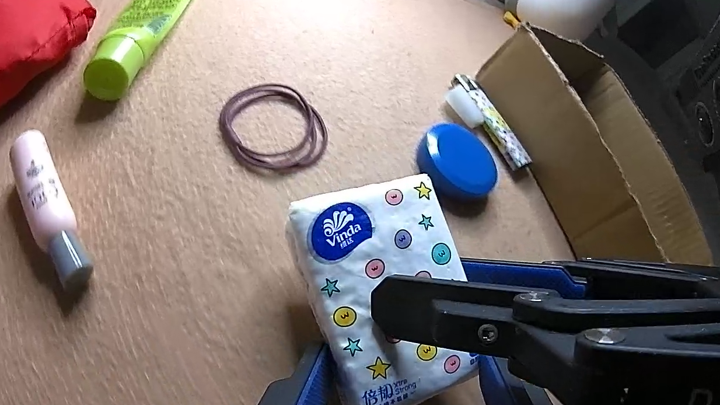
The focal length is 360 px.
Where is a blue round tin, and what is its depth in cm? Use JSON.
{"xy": [456, 160], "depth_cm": 19.4}
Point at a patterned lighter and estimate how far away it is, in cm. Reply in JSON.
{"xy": [500, 125], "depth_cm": 23.8}
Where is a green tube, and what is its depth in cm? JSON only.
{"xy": [142, 26], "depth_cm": 11.8}
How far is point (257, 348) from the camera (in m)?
0.123
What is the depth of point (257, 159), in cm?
15.1
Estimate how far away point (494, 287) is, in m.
0.091
